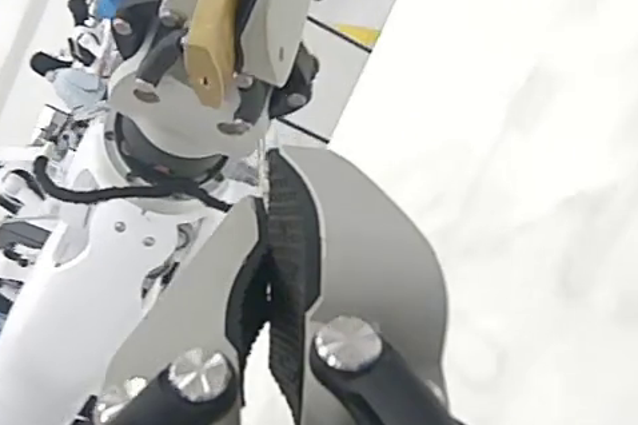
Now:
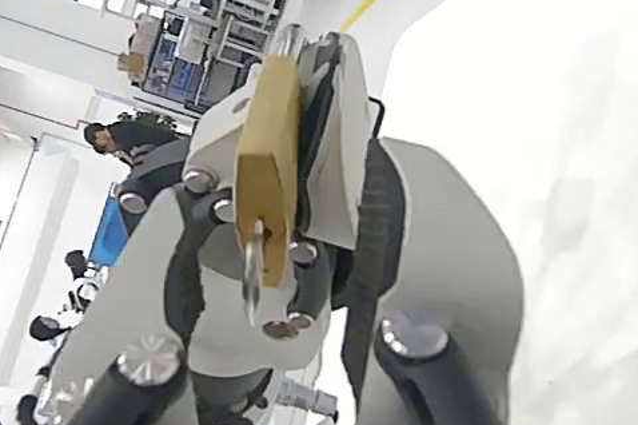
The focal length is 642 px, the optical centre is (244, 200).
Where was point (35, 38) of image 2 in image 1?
out of view
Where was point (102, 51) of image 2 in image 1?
out of view
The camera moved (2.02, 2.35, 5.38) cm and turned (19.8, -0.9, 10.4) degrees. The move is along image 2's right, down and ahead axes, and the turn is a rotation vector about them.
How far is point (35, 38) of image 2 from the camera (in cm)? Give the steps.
Match in image 1: out of view, so can't triangulate
Depth by eye ≈ 563.8 cm
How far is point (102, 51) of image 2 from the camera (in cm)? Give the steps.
Match in image 1: out of view, so can't triangulate
Depth by eye ≈ 573.4 cm
